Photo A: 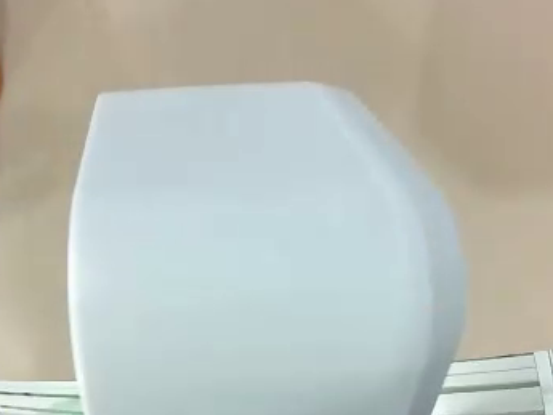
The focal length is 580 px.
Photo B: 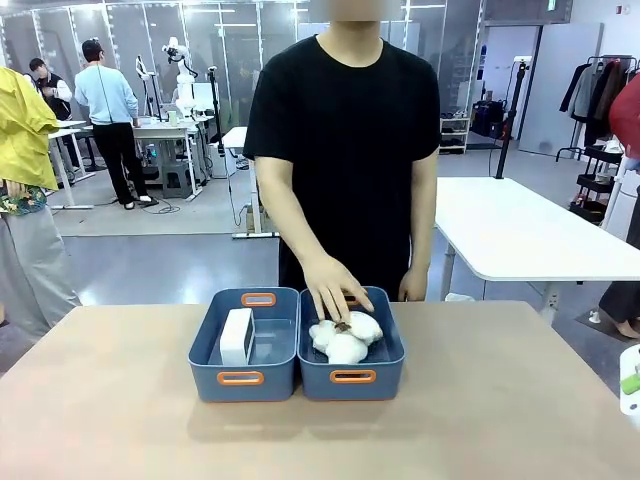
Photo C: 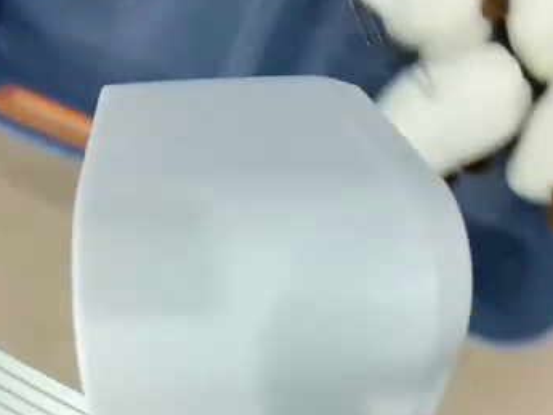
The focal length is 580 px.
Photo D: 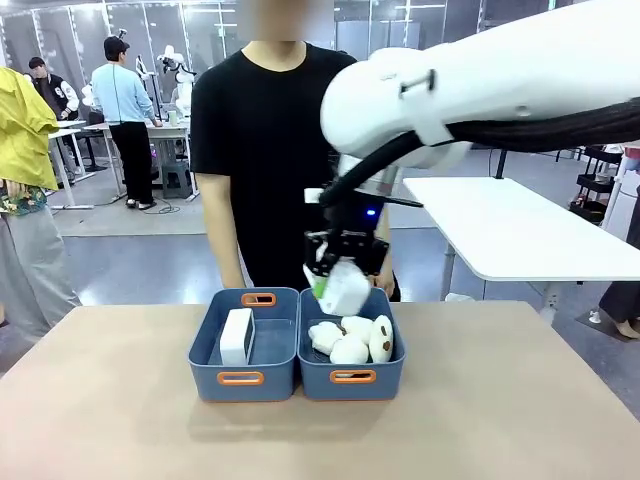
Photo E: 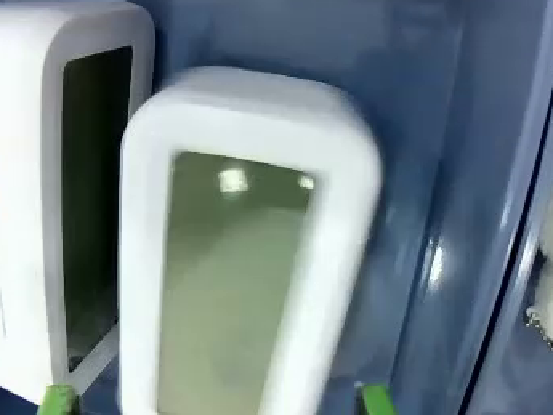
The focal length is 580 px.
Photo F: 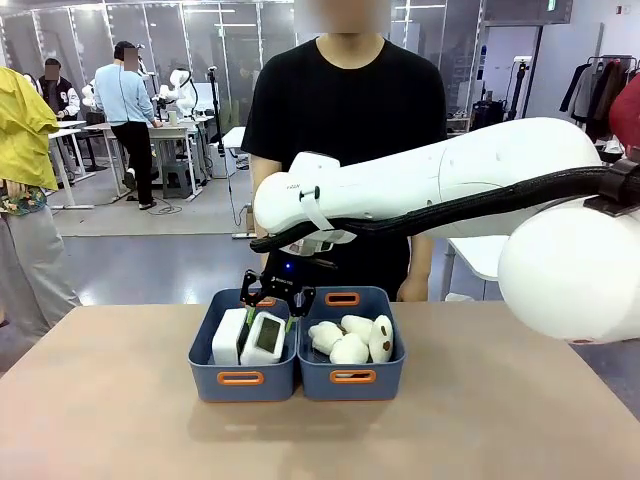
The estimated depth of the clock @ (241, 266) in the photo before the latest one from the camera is 172 mm.
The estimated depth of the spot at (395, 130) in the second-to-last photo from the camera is 200 mm.
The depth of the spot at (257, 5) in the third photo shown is 343 mm.
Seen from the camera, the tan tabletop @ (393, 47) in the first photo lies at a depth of 263 mm.
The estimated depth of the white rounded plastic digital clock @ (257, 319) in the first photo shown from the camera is 62 mm.
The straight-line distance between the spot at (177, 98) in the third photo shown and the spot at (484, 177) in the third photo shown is 296 mm.
